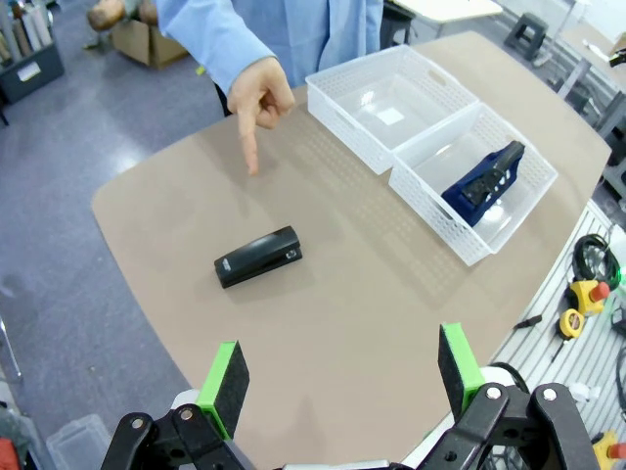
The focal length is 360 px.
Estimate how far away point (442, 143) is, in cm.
62.6
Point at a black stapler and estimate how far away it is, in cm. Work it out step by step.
Position in the image: (275, 250)
Endpoints: (216, 273), (298, 240)
Size in pixels = sqrt((298 - 216)**2 + (273 - 240)**2) = 88 px
True size ~ 11.4 cm
Distance from the camera = focal length * true size / size in pixels = 360 * 11.4 / 88 = 46.6 cm
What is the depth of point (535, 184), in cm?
61.2
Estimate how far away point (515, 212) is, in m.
0.587
